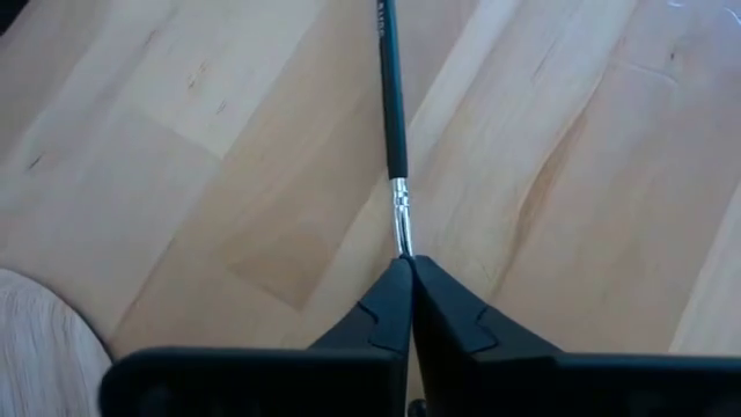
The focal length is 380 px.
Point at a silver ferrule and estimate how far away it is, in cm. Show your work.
Position in the image: (402, 221)
Edges: (399, 178), (404, 254)
Span in the image = √((404 - 399)² + (254 - 178)²) = 76 px
Physical span ≈ 2.1 cm
Distance from the camera = focal length · physical span / span in the image = 380 · 2.1 / 76 = 10.5 cm
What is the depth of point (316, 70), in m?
0.11
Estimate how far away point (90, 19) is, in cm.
12.0
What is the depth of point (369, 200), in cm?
10.5
